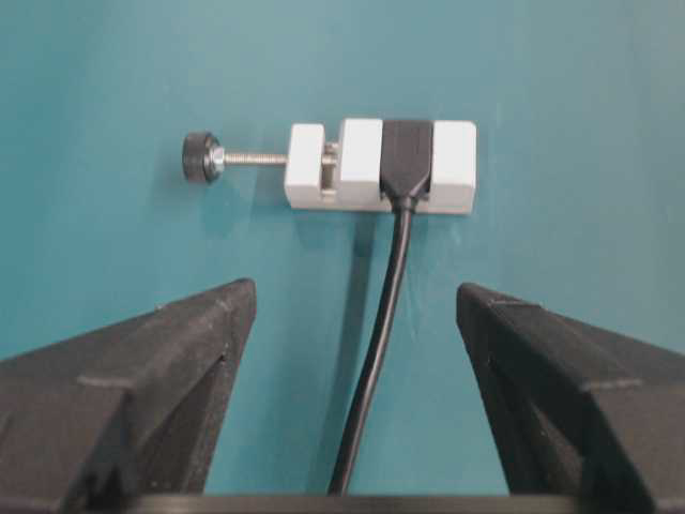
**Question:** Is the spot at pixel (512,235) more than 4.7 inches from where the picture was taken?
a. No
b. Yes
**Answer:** b. Yes

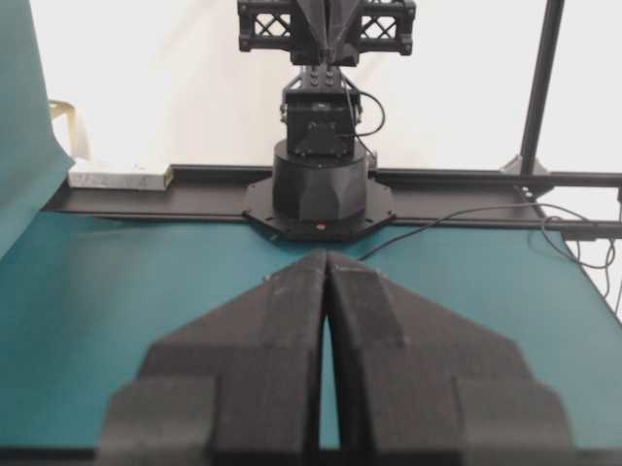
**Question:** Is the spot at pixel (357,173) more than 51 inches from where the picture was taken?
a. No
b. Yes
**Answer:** a. No

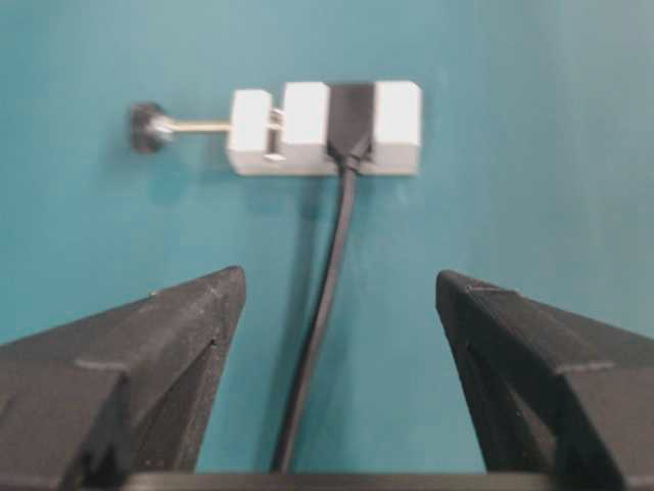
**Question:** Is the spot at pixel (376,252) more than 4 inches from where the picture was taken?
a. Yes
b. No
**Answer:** a. Yes

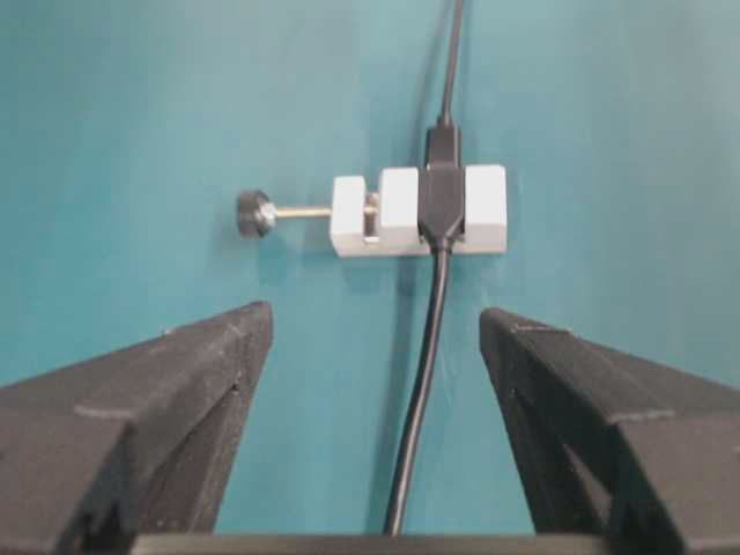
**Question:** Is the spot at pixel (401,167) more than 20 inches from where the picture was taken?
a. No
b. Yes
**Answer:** a. No

